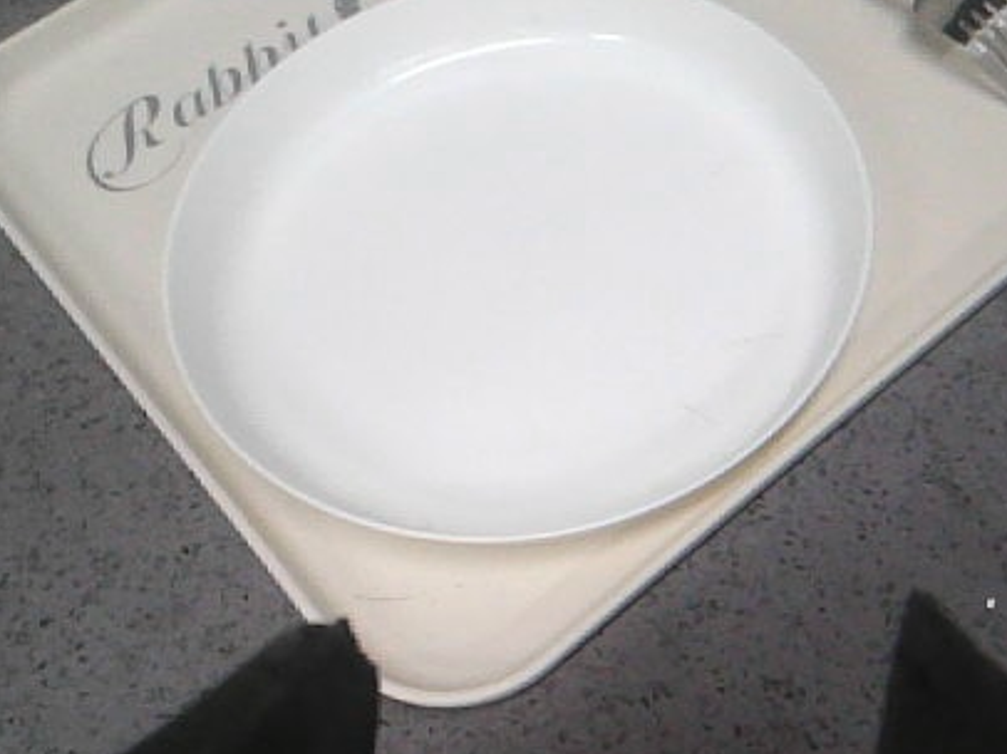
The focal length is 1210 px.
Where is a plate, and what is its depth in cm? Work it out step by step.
Position in the image: (517, 254)
Endpoints: (167, 255), (869, 255)
Size in pixels = 869 - 167 = 702 px
True size ~ 18.4 cm
Distance from the camera = focal length * true size / size in pixels = 1210 * 18.4 / 702 = 31.7 cm
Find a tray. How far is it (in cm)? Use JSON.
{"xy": [75, 127], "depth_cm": 37.5}
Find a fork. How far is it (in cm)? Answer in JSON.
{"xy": [958, 3], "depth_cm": 35.2}
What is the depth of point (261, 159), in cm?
34.7
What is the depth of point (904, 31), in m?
0.368
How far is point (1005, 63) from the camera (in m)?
0.353
